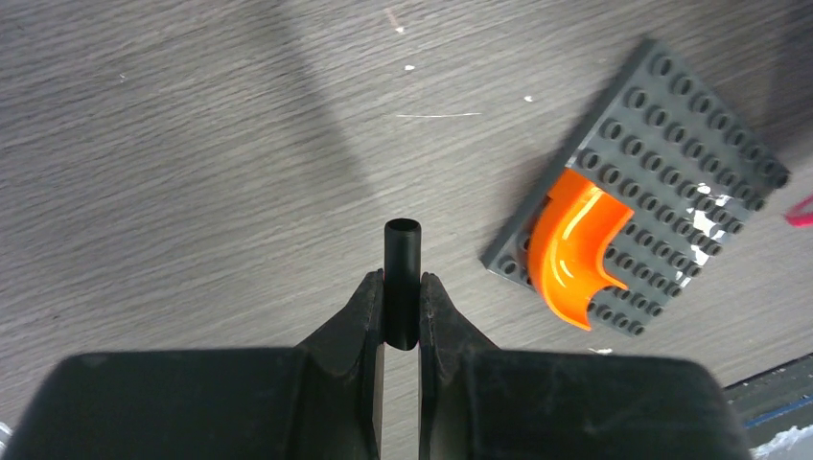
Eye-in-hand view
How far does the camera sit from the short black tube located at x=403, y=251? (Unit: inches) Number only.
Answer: 4.7
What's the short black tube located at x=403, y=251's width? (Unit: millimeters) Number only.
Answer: 11
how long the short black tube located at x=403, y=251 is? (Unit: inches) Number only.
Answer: 1.6
